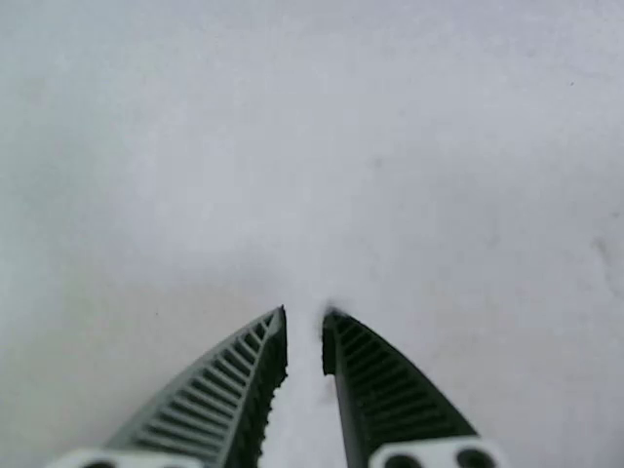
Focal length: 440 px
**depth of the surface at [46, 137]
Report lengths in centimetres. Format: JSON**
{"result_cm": 17.8}

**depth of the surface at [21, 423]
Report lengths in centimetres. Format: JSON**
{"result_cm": 14.8}

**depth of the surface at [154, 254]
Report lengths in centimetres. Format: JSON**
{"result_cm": 16.6}

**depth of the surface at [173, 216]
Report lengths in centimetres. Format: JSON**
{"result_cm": 17.0}

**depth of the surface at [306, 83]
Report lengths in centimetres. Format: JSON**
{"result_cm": 18.9}

